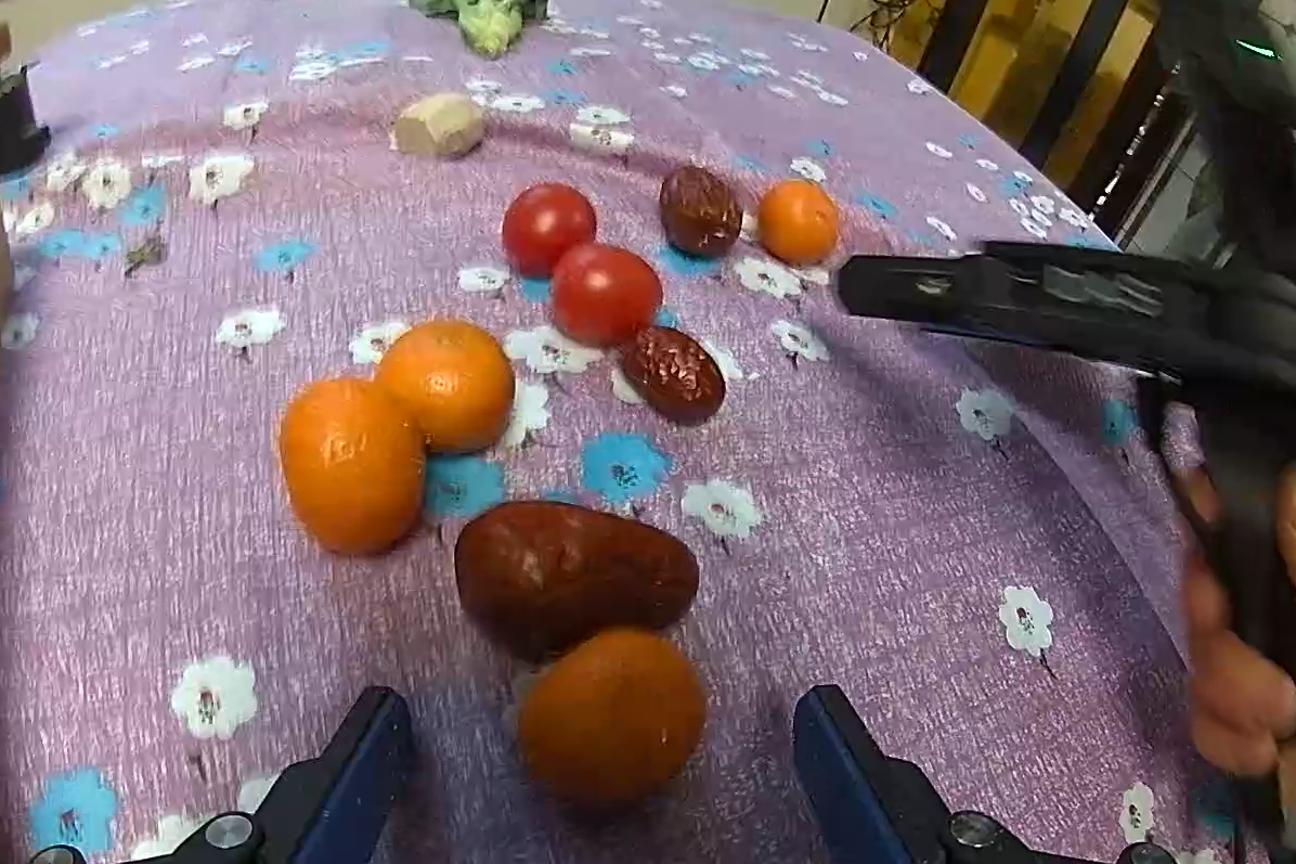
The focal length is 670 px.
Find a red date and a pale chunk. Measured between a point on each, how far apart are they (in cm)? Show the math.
Red date: at (673, 374), depth ≈ 17.0 cm
Pale chunk: at (440, 125), depth ≈ 22.2 cm
Difference in the image plane ≈ 14.1 cm
Depth difference = 22.2 - 17.0 = 5.2 cm
Straight-line distance = sqrt(difference in the image plane^2 + depth difference^2) = sqrt(14.1^2 + 5.2^2) = 15.0 cm
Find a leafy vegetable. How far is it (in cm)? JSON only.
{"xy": [483, 11], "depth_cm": 34.2}
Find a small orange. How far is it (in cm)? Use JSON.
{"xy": [798, 219], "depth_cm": 22.5}
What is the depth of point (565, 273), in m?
0.179
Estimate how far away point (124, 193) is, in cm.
19.7
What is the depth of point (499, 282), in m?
0.201
